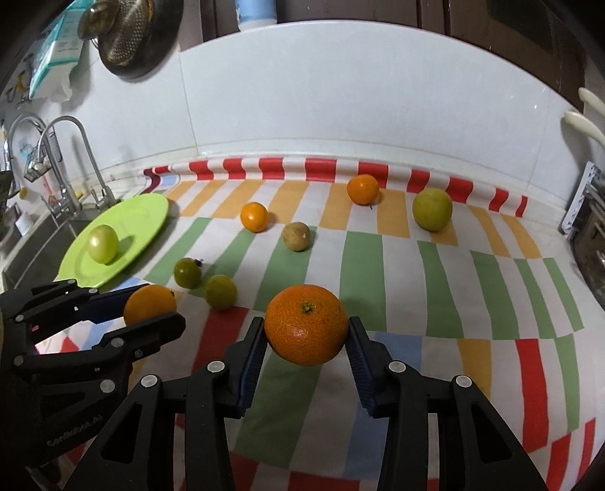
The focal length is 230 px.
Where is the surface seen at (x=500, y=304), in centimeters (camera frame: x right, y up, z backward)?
(19.1, -4.4, -16.6)

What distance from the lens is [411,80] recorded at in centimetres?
21.2

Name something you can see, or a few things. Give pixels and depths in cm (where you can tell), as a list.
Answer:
- deeper orange mandarin (306, 331): 9.6 cm
- faucet (62, 179)

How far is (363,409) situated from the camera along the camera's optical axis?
0.409 feet

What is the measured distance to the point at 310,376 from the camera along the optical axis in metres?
0.144

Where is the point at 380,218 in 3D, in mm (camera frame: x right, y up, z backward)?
(89, 50, -265)

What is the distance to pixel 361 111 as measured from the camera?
26.5cm

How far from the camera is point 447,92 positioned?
0.206 m

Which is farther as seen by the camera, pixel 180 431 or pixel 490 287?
pixel 490 287

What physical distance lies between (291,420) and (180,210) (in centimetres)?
30.9

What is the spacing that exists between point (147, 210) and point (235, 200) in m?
0.149

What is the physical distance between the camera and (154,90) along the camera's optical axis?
268mm

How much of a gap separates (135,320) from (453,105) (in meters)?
0.403

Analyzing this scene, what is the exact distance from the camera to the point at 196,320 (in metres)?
0.177

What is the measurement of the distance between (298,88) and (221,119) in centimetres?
13.6

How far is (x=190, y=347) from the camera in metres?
0.159

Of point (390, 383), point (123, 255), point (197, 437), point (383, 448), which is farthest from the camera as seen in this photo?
point (123, 255)

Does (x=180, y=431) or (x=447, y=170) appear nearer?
(x=180, y=431)
